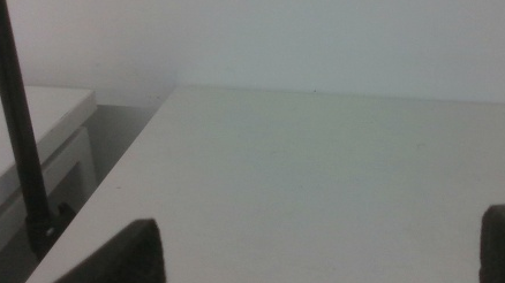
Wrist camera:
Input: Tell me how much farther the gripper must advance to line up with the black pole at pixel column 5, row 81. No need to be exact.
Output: I'd say 31 centimeters.
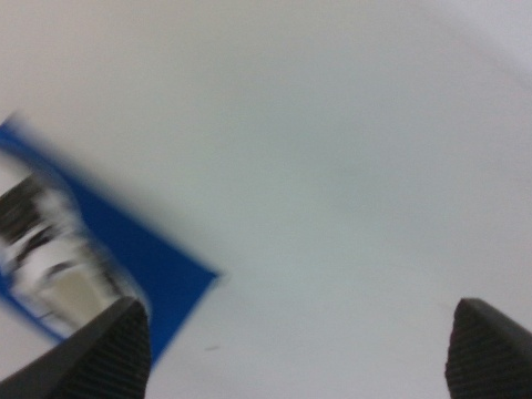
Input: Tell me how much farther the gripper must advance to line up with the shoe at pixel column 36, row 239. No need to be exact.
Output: I'd say 17 centimeters.
